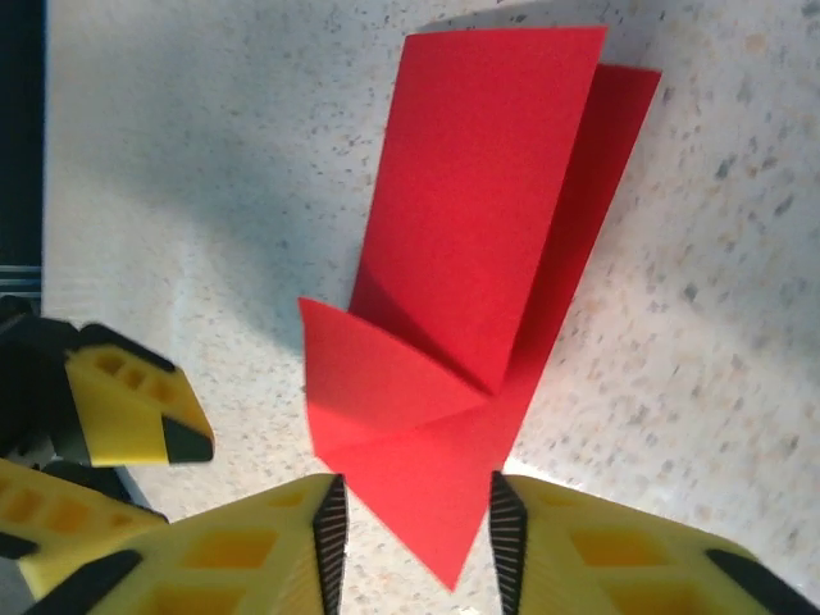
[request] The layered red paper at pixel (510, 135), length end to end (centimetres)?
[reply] 19.4 centimeters
